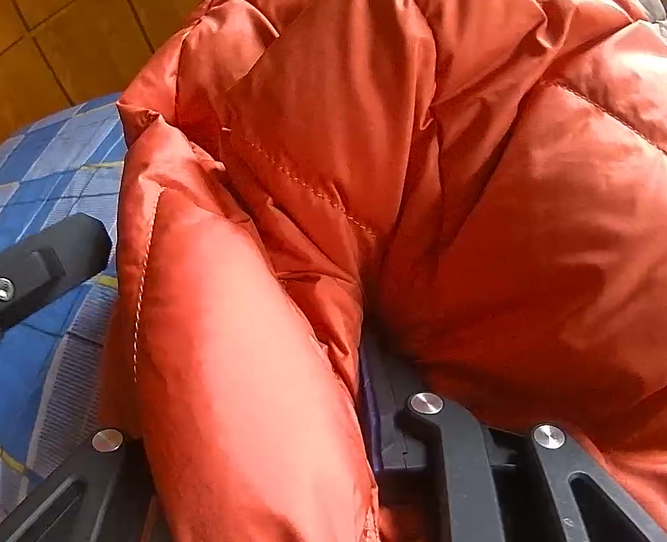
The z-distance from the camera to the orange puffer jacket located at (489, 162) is 0.104 m.
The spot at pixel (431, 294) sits 0.111 m from the camera.
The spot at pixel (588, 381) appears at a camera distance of 0.090 m.
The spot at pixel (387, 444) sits 0.076 m from the camera.
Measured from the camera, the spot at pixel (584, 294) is 0.088 m away.
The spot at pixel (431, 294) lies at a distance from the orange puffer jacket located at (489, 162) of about 0.041 m.
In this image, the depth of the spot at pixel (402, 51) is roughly 0.097 m.
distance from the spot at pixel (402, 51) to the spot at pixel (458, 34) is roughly 0.019 m
